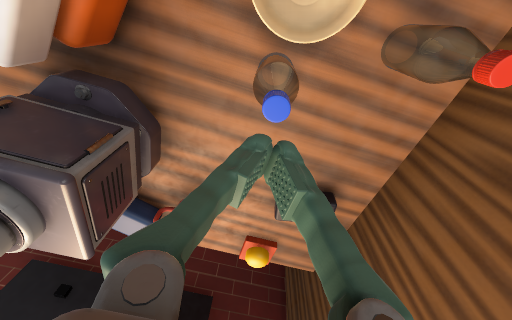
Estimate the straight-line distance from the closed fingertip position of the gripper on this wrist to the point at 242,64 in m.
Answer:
0.269

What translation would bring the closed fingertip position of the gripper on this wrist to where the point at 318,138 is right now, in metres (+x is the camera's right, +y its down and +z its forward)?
(0.115, -0.039, 0.282)

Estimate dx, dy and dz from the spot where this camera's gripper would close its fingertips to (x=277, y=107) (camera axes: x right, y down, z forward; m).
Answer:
(0.013, -0.048, 0.069)

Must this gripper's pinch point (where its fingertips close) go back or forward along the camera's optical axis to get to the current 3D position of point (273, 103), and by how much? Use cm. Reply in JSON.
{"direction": "forward", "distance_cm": 6.7}

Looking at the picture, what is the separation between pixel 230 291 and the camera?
134.9 cm

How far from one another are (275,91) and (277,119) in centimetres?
2.7

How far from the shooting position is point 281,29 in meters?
0.290

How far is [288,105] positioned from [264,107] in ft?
0.075

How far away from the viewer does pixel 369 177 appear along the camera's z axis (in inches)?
18.07

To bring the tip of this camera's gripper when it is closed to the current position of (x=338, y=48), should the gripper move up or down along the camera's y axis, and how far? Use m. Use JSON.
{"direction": "up", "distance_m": 0.171}

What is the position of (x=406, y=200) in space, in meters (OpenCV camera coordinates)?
(0.438, 0.118, 0.619)

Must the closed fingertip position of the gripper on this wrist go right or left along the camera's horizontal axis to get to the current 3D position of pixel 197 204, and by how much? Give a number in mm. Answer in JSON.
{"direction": "left", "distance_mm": 29}

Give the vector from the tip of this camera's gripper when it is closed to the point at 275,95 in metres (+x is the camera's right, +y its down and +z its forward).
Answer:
(0.010, -0.058, 0.063)

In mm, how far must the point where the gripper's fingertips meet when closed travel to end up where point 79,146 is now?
277

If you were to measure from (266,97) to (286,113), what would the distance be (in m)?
0.025

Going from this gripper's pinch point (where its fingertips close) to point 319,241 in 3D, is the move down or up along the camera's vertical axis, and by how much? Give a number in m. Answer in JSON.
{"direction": "down", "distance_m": 0.036}

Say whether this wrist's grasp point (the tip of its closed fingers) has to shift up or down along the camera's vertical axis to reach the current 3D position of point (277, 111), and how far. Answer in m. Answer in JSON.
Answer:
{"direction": "up", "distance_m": 0.044}

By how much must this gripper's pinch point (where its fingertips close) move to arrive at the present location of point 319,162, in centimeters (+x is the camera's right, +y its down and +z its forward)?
(12.6, 0.8, 31.2)

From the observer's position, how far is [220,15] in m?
0.318

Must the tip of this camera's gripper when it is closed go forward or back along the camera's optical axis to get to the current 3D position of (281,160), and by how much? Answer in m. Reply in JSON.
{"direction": "back", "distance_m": 0.019}
